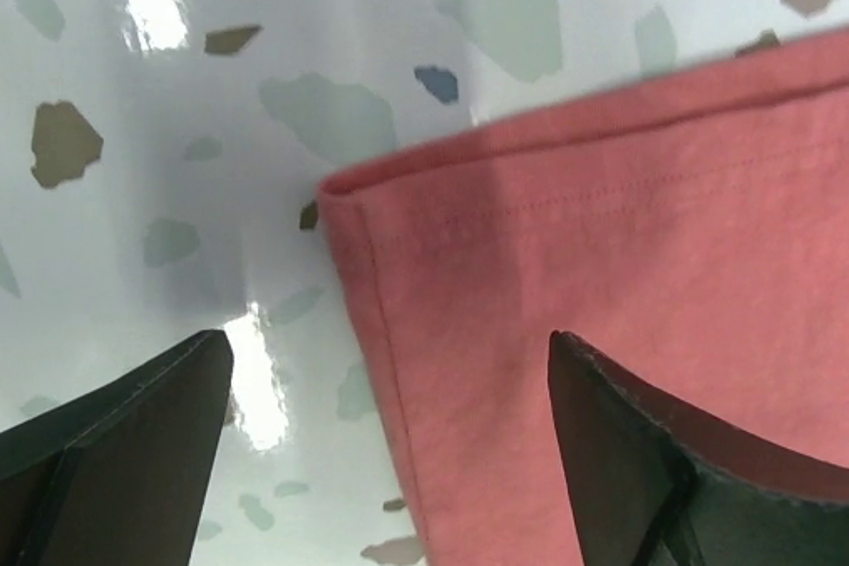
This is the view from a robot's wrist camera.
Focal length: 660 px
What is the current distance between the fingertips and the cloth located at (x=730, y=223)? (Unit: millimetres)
97

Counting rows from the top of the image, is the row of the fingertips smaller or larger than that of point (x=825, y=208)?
larger

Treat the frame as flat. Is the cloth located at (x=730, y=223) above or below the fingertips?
above

